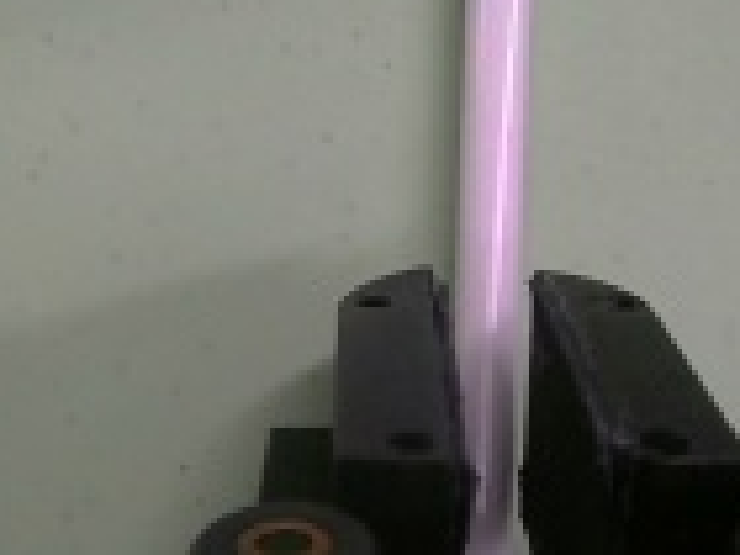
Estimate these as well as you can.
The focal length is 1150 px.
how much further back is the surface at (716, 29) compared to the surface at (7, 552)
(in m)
0.045 m
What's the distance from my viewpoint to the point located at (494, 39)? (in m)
0.121 m
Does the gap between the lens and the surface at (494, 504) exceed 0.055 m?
yes
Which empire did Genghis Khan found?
Genghis Khan founded the Mongol Empire.
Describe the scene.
Two black gripper jaws reach in from the bottom of the view, on either side of a glossy pale pink or lilac rod. The rod runs up out of the frame against a plain greyish surface with small dark specks. A round dark part with a copper-coloured ring is partly visible at the bottom.
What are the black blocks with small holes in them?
Gripper jaws
